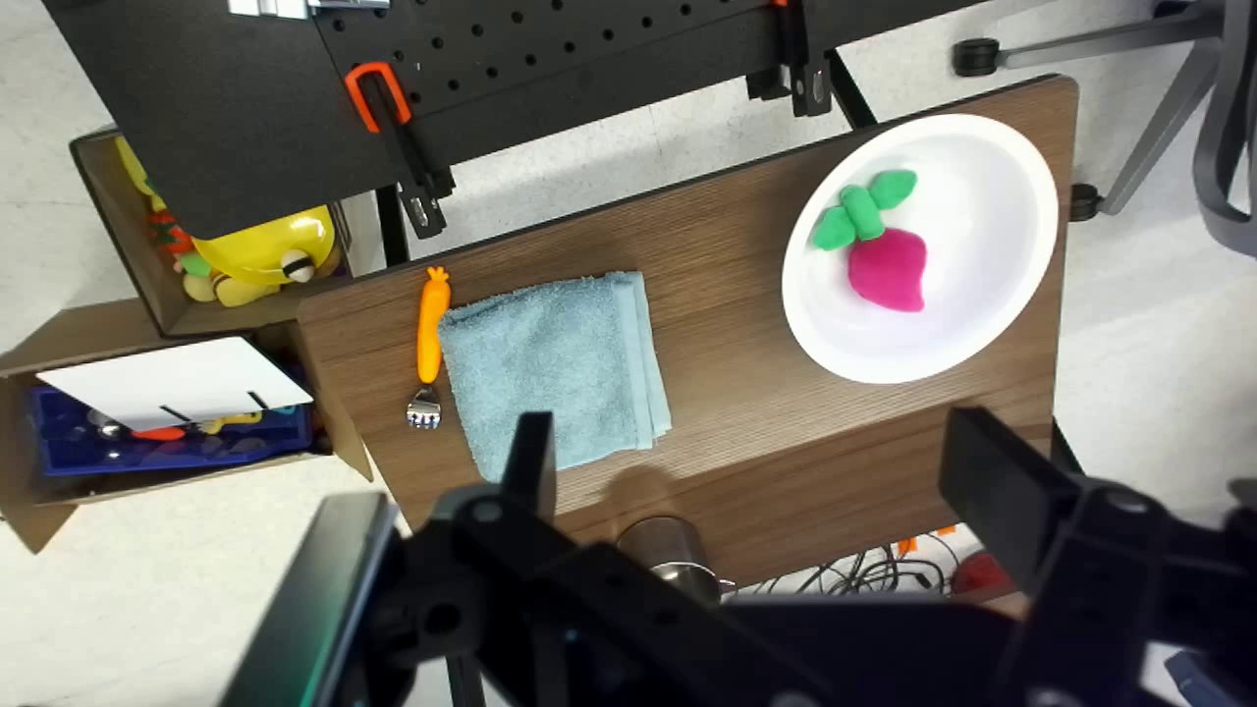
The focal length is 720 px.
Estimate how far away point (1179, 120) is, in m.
1.129
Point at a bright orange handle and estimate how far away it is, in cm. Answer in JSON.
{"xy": [434, 302], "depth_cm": 53.6}
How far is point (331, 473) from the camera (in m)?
1.469
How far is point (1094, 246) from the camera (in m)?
1.454
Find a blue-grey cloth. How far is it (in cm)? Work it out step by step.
Pixel: (547, 347)
Opposite edges: (454, 396), (655, 355)
Size in pixels = √((655 - 454)² + (396 - 355)²) = 205 px
Actual size ≈ 16.0 cm
Depth = focal length · actual size / size in pixels = 720 · 16.0 / 205 = 56.2 cm
